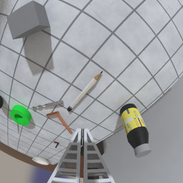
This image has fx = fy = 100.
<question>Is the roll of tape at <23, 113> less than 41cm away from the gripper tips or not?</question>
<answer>yep</answer>
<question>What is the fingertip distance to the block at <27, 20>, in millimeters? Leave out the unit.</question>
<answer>157</answer>
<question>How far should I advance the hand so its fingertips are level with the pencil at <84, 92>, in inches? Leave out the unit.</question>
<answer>3.6</answer>
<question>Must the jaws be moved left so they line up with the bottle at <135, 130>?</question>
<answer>nope</answer>
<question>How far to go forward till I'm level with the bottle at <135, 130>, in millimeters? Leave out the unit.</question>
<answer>26</answer>
